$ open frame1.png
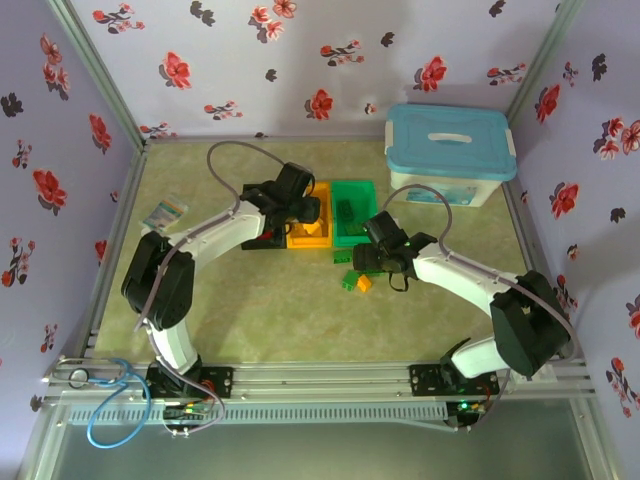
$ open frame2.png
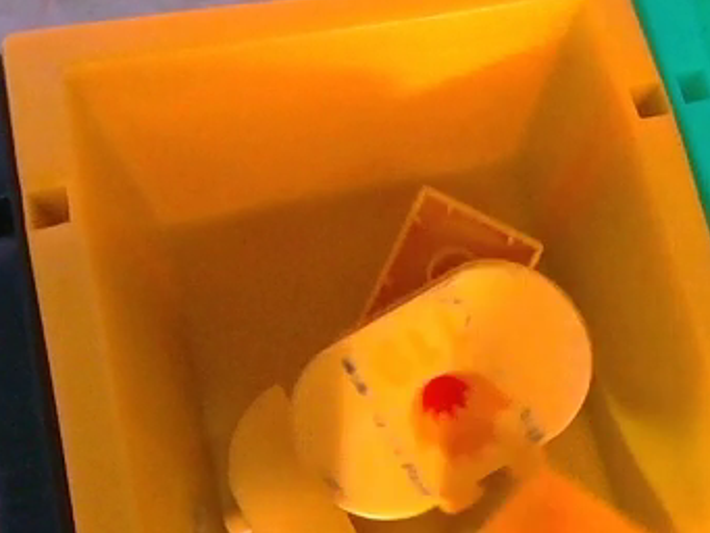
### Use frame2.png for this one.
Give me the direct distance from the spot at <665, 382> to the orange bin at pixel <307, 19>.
About 101 millimetres.

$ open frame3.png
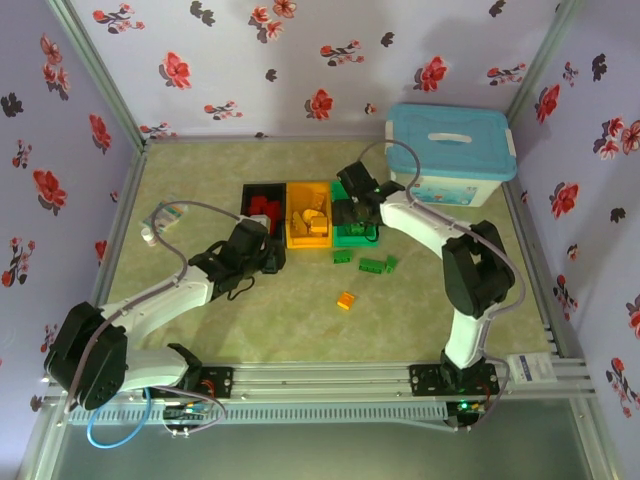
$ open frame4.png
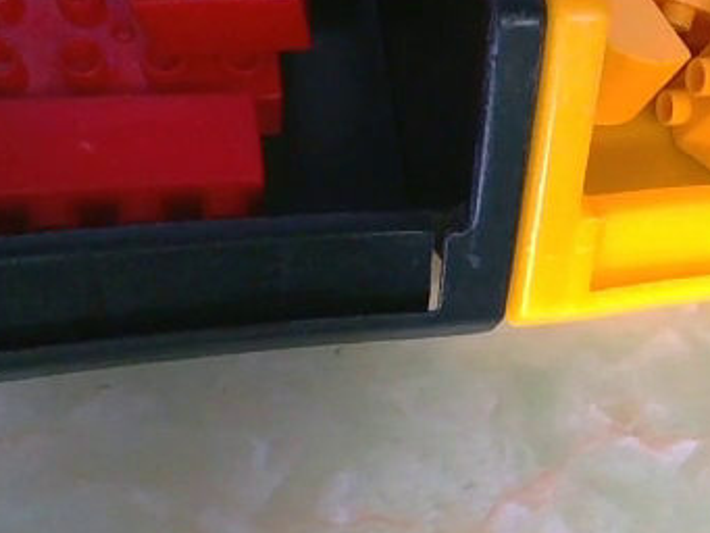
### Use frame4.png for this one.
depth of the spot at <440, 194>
170 millimetres from the camera.

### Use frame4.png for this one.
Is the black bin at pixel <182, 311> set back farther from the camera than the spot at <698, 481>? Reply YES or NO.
NO.

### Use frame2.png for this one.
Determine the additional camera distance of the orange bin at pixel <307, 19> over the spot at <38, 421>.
Looks like 23 millimetres.

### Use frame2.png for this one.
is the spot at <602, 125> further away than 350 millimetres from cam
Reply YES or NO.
NO.

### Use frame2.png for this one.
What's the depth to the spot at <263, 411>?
Looks like 183 millimetres.

